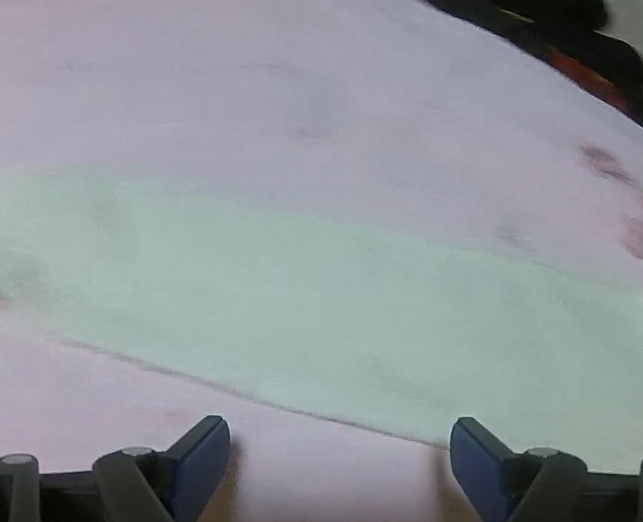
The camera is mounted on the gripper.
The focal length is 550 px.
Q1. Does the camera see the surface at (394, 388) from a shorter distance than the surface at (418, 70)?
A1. yes

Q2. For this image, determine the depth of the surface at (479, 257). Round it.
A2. 10 inches

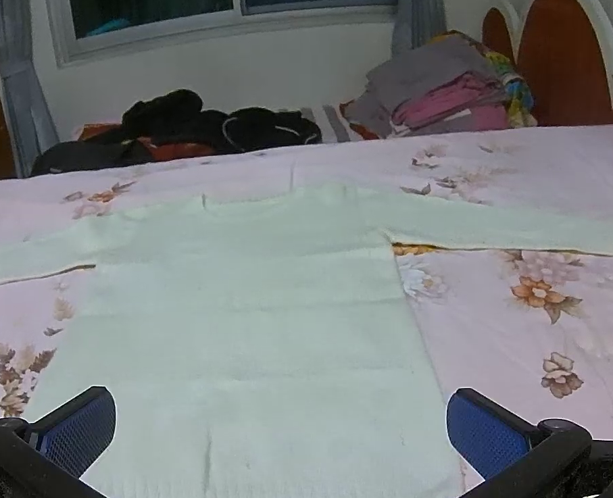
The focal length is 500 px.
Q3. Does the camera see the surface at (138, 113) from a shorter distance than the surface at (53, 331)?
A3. no

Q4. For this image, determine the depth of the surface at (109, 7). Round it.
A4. 82 inches

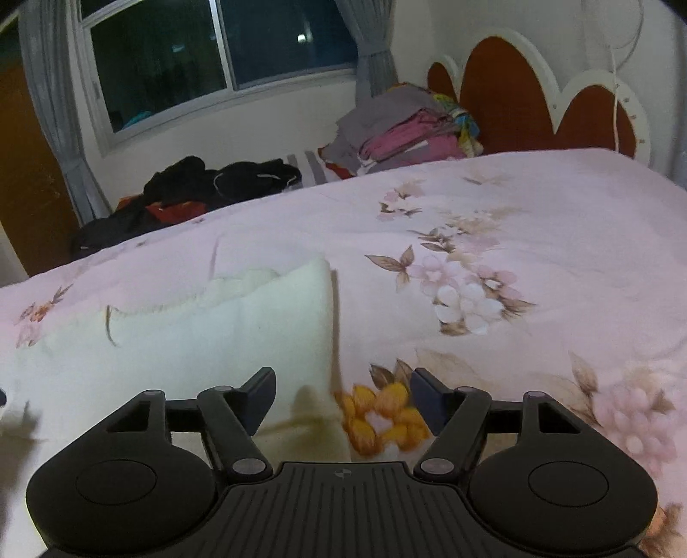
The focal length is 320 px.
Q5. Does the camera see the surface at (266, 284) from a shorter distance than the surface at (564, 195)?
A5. yes

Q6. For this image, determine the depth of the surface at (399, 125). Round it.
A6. 46 inches

